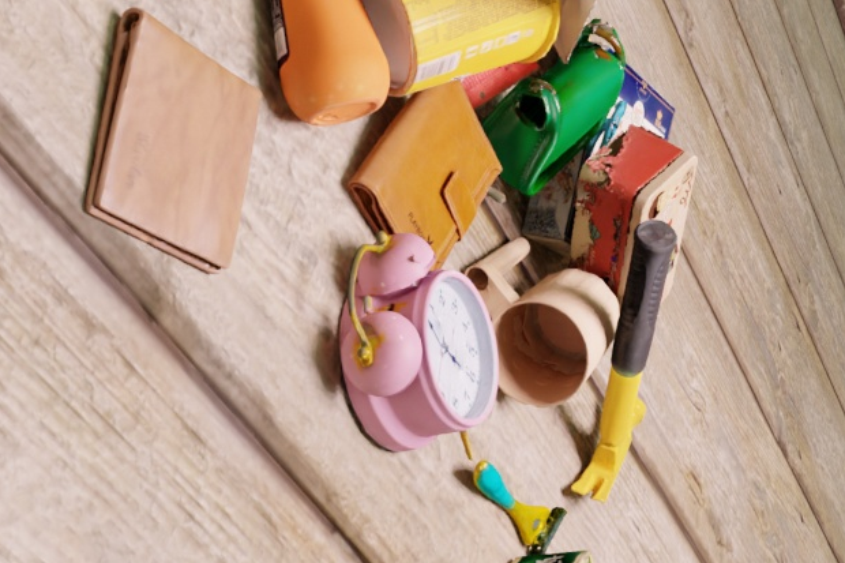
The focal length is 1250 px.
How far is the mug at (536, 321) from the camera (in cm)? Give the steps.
Edges: (526, 240), (527, 405)
True size ≈ 13.0 cm
Apparent size = √((527 − 526)² + (405 − 240)²) = 165 px
Depth = focal length × true size / apparent size = 1250 × 13.0 / 165 = 98.5 cm
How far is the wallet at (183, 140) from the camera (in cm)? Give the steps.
Edges: (131, 8), (213, 272)
True size ≈ 14.6 cm
Apparent size = √((213 − 131)² + (272 − 8)²) = 276 px
Depth = focal length × true size / apparent size = 1250 × 14.6 / 276 = 66.1 cm
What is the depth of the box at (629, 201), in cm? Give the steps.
Edges: (655, 134), (617, 297)
True size ≈ 14.1 cm
Apparent size = √((655 − 617)² + (297 − 134)²) = 167 px
Depth = focal length × true size / apparent size = 1250 × 14.1 / 167 = 105.5 cm
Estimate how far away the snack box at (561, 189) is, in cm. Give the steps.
Edges: (652, 86), (541, 246)
True size ≈ 18.0 cm
Apparent size = √((652 − 541)² + (246 − 86)²) = 195 px
Depth = focal length × true size / apparent size = 1250 × 18.0 / 195 = 115.4 cm
